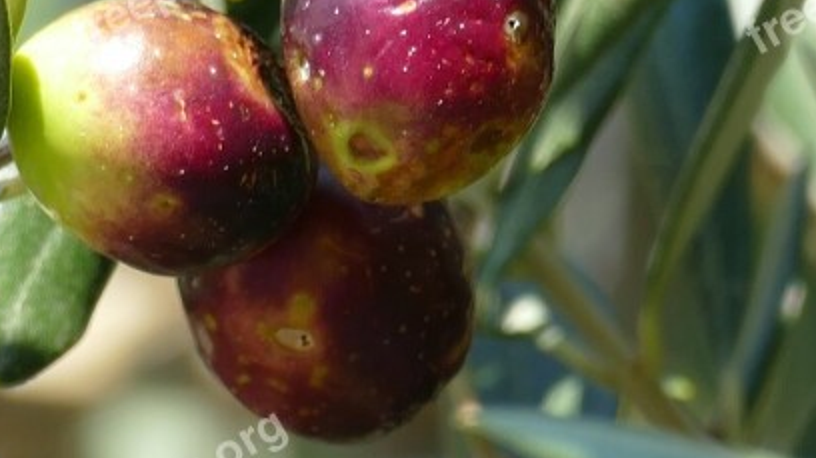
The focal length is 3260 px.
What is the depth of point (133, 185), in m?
0.210
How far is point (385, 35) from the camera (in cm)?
20.4
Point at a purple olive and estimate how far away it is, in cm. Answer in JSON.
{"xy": [415, 37], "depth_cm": 20.4}
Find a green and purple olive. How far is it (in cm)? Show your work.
Position in the image: (159, 133)
Opposite edges: (19, 53), (295, 213)
Size in the image = √((295 − 19)² + (213 − 53)²) = 319 px
Real size ≈ 2.1 cm
Distance = focal length × real size / size in the image = 3260 × 2.1 / 319 = 21.5 cm
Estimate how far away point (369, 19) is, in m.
0.204
